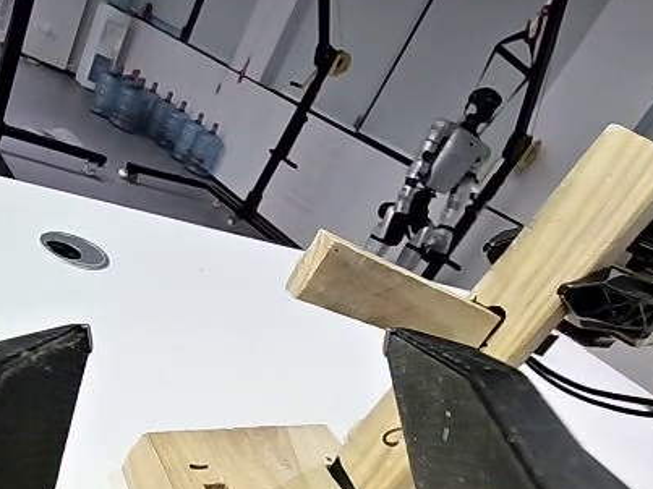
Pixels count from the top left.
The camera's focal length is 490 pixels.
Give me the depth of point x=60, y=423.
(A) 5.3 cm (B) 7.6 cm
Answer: (B)
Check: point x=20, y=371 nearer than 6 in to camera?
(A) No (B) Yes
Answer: (B)
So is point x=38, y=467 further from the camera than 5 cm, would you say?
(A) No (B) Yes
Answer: (B)
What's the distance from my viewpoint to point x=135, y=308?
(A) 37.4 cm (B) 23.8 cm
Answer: (A)
